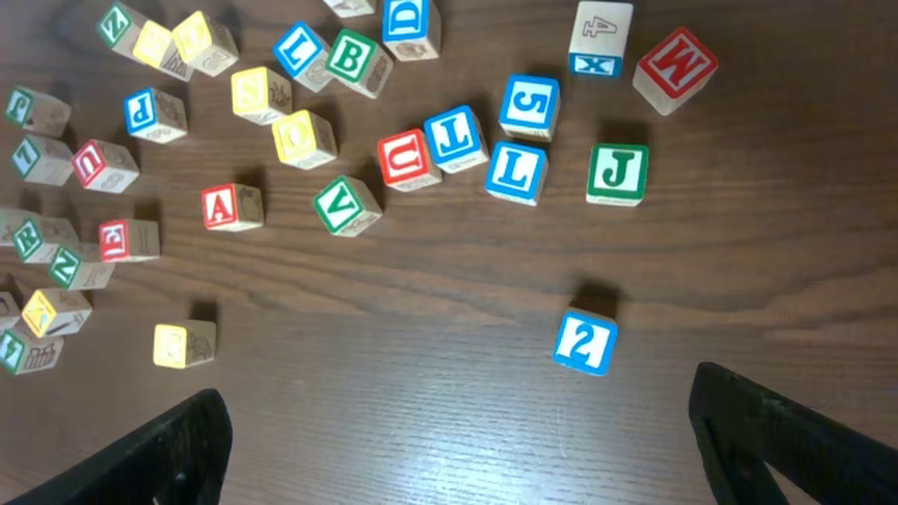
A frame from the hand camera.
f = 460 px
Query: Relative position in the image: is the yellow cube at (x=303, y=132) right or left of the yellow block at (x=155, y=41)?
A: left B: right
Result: B
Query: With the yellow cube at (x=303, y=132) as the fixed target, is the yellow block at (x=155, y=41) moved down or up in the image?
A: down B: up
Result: A
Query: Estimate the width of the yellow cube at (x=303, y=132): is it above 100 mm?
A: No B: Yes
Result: A
